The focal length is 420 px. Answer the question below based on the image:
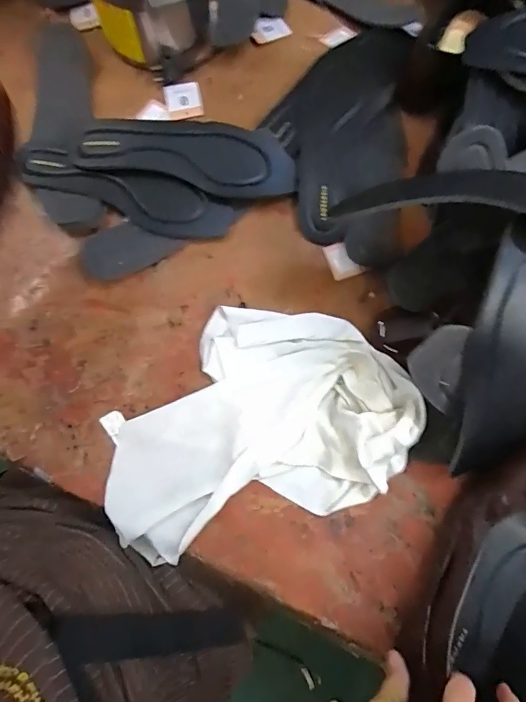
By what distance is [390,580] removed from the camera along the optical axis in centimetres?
40.5

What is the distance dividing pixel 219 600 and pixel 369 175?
498 millimetres

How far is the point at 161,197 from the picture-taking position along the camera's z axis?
46.2 cm

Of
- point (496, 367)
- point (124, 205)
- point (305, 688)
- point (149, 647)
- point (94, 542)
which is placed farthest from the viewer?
point (305, 688)

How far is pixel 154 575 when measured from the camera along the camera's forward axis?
1.464 feet

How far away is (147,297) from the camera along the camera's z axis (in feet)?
1.487

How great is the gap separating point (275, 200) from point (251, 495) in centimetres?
31.5

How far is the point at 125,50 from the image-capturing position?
0.498 m

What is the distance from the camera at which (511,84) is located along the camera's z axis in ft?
1.296

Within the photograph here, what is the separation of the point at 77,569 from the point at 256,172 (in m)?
0.427

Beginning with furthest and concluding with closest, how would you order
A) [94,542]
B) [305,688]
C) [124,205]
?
[305,688] → [124,205] → [94,542]

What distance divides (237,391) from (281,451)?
0.073m

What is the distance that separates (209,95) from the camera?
0.508 m

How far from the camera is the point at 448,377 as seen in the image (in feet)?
1.129

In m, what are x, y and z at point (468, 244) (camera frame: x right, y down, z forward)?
(0.198, -0.102, 0.404)

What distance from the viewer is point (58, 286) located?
1.503 feet

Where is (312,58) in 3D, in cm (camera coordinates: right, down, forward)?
(6.3, -37.0, 52.7)

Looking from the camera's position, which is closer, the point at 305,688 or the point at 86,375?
the point at 86,375

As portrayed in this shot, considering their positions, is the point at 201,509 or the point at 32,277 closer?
the point at 201,509

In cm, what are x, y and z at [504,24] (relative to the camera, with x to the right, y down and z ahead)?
(23.0, -31.1, 39.6)

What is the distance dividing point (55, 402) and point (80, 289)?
0.122 m

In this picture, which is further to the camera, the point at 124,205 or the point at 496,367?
the point at 124,205

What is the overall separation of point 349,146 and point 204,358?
0.298 meters
